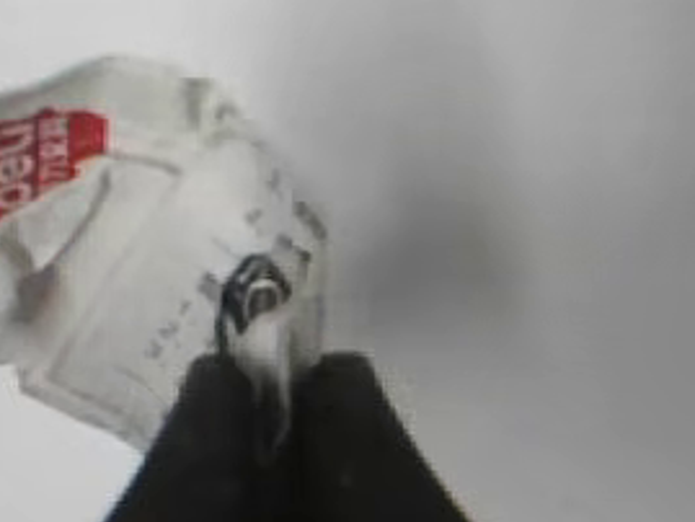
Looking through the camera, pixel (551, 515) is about 22.4 cm away.
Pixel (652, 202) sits 21.4 cm from the camera.
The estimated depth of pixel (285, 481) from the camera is 11.4 cm.
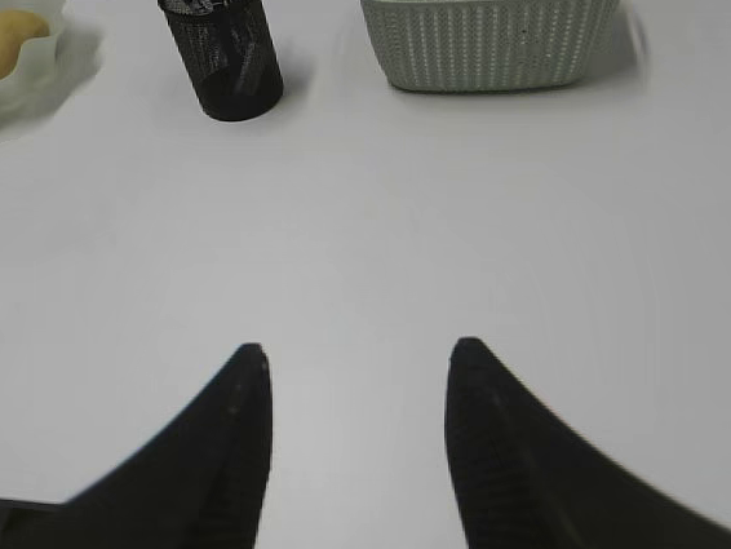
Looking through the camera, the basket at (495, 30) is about 45.2 cm away.
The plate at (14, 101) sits 58.0 cm from the camera.
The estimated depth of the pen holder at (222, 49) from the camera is 48.0 cm.
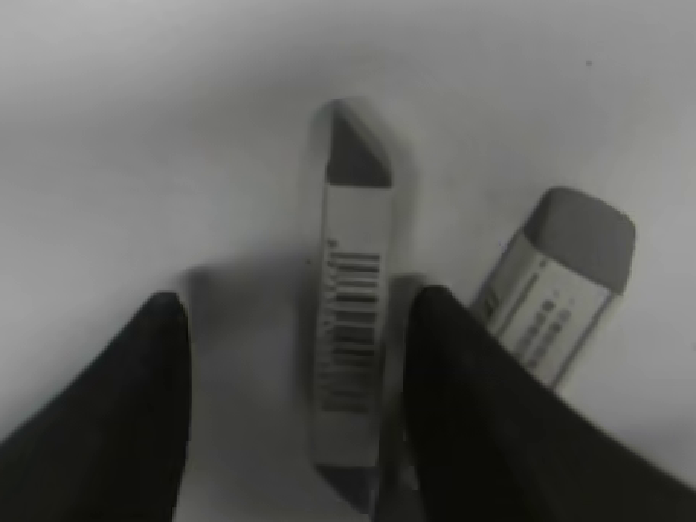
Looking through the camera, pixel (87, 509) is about 6.7 cm away.
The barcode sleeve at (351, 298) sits 11.3 cm from the camera.
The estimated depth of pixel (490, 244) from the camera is 11.6 cm.
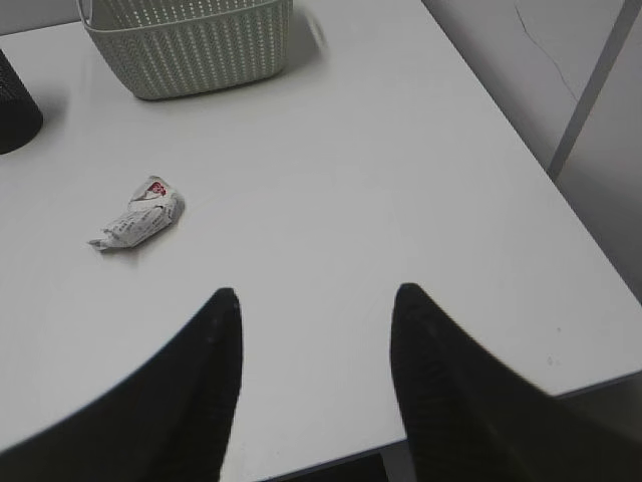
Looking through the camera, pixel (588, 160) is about 41.0 cm away.
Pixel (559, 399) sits 31.9 cm from the camera.
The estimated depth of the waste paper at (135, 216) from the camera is 38.2 cm.
